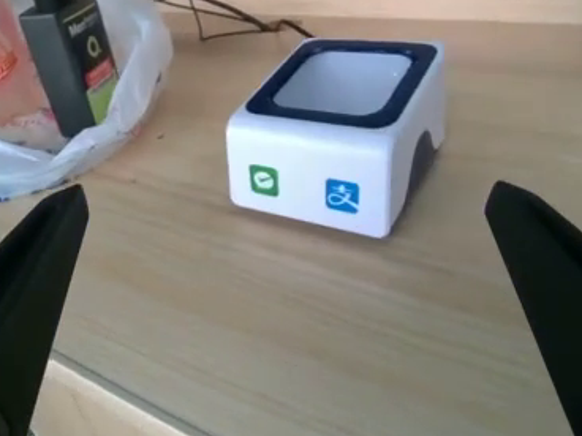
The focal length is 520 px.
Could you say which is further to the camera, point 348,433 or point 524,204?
point 348,433

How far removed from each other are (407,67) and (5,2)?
1.182ft

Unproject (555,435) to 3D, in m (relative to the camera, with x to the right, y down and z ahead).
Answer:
(0.094, 0.078, 0.190)

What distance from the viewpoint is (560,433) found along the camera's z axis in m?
0.191

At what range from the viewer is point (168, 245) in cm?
29.9

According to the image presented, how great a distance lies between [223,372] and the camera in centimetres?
22.5

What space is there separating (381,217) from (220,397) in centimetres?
11.8

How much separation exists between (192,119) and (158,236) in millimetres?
160

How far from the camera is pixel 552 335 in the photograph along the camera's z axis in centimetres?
9.8

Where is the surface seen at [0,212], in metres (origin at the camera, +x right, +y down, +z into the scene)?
(-0.202, -0.004, 0.347)

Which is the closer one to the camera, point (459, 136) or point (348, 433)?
point (348, 433)

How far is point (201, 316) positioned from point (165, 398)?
47 mm

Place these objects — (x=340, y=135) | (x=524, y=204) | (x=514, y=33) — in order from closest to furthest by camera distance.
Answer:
(x=524, y=204) < (x=340, y=135) < (x=514, y=33)

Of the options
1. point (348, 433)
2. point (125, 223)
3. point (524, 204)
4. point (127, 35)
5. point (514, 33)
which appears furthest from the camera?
point (514, 33)

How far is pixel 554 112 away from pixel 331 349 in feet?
0.869

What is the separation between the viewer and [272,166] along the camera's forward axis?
28.4cm

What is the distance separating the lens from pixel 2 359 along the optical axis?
7.5 centimetres

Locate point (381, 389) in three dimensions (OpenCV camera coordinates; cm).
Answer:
(3.7, 7.0, 21.2)

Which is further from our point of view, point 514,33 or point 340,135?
point 514,33

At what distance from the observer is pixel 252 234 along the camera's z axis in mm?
300

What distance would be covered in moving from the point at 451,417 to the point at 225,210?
0.178 m

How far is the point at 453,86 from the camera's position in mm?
435

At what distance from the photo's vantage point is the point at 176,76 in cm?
52.3
